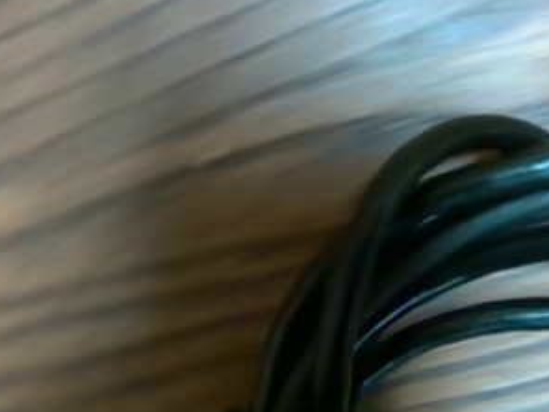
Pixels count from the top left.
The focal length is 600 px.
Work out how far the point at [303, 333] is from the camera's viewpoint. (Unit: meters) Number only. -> 0.087
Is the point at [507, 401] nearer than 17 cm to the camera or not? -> Yes
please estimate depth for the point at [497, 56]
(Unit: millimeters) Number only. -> 89
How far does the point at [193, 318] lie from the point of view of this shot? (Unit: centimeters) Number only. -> 9.6
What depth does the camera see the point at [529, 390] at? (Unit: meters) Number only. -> 0.093
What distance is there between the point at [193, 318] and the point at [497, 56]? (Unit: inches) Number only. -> 2.4
